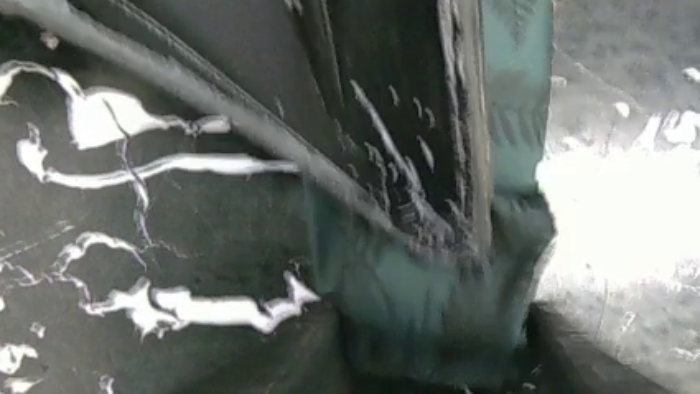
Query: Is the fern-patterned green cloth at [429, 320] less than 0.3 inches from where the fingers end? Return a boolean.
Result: False
